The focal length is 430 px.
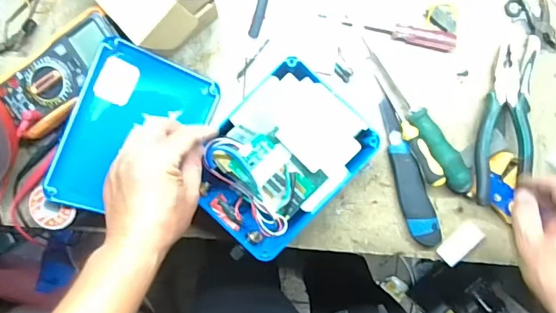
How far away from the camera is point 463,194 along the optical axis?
21.57 inches

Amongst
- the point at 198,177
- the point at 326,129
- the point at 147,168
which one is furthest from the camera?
the point at 326,129

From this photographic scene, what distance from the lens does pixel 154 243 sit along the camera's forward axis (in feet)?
1.305

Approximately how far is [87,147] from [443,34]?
0.442 metres

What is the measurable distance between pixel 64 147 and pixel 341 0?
14.61 inches

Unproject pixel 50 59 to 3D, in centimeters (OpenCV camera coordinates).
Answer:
(-26.4, -11.3, 50.6)

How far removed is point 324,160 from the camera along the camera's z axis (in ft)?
1.655

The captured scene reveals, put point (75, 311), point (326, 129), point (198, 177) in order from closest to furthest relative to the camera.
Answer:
1. point (75, 311)
2. point (198, 177)
3. point (326, 129)

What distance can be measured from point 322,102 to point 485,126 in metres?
0.210

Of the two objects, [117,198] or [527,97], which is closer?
[117,198]

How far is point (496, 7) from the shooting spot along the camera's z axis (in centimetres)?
54.0

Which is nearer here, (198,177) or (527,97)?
(198,177)

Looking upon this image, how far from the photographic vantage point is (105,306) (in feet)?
1.178

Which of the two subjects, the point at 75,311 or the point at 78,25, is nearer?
the point at 75,311

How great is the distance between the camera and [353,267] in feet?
3.511

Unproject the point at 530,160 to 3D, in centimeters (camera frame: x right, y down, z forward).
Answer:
(30.2, 0.5, 51.5)

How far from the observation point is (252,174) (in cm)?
48.7

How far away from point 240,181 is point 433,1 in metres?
0.326

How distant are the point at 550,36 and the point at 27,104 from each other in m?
0.639

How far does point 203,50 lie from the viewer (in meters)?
0.549

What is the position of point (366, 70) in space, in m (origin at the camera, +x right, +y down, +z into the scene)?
(0.112, -0.110, 0.550)

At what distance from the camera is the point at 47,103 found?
0.513 meters

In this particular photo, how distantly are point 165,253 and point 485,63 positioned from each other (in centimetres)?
44.0
